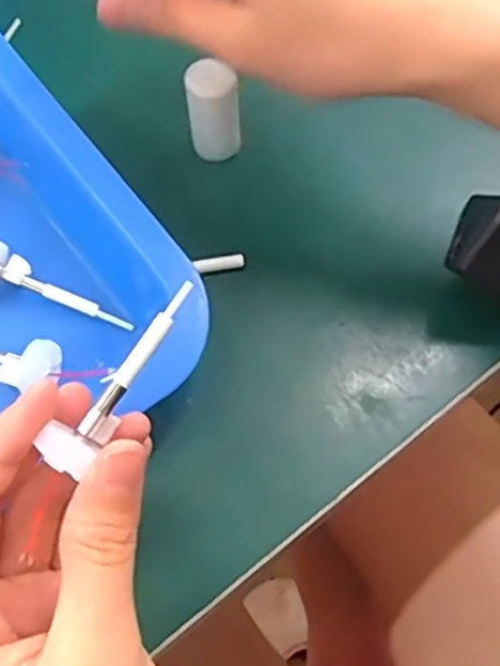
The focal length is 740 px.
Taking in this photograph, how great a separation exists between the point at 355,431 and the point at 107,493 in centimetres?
11.5

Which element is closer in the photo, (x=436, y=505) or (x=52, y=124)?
(x=52, y=124)

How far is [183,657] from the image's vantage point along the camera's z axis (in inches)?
15.83

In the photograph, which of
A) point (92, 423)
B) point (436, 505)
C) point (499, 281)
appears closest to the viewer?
point (92, 423)

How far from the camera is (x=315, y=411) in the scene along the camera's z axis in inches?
10.83

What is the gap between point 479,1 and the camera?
231mm

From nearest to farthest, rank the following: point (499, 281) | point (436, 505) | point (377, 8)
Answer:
point (377, 8), point (499, 281), point (436, 505)

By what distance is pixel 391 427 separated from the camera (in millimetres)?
270

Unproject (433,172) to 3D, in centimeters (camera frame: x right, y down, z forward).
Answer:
(7.4, -6.5, 31.5)

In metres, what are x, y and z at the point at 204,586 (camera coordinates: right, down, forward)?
(-0.015, 0.083, 0.240)

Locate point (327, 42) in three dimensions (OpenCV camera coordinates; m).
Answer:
(0.023, -0.090, 0.236)

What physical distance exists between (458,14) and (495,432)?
31.9 centimetres

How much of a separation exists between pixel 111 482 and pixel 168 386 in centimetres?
7.6

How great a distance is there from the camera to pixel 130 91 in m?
0.336

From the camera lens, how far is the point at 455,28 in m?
0.229

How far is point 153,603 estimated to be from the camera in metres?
0.239

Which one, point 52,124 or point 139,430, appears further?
point 52,124

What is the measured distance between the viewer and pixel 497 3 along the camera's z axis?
0.766ft

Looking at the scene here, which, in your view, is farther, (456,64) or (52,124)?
(52,124)

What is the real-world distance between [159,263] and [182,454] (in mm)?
69

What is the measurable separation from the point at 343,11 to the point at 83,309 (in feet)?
0.445

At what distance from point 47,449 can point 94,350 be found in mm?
93

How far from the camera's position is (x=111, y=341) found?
0.278m
